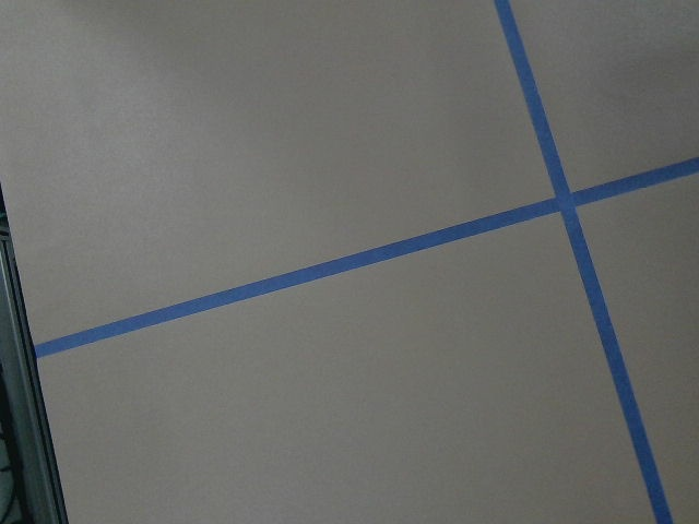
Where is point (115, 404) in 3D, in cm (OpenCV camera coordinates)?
(-17.4, 10.4, 37.7)

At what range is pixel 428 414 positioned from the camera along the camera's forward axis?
0.349m

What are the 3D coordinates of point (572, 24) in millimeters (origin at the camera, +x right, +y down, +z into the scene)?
(157, -170, 358)

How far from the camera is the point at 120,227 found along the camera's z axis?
38.7cm

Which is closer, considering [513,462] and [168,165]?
[513,462]

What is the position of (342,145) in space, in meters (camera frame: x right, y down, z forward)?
(-0.006, -0.087, 0.371)

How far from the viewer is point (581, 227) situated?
1.135 ft

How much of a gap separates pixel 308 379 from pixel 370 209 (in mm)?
129

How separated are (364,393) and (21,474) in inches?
10.74

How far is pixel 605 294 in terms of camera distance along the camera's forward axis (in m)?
0.341

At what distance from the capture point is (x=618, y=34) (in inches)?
13.91

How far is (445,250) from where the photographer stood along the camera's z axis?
356 millimetres

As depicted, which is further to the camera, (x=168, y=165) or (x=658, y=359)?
(x=168, y=165)

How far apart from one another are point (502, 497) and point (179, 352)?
24.8cm

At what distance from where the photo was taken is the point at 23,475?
0.386 metres

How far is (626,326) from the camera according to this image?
0.338 meters

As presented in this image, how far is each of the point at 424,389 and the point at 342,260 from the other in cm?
10.7

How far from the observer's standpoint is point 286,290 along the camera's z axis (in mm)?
368

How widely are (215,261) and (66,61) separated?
205 mm

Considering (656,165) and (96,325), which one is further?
(96,325)

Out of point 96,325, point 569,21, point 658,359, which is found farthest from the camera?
point 96,325

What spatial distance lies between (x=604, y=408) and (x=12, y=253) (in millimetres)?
459

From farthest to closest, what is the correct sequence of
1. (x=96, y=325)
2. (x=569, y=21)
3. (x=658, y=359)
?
(x=96, y=325)
(x=569, y=21)
(x=658, y=359)
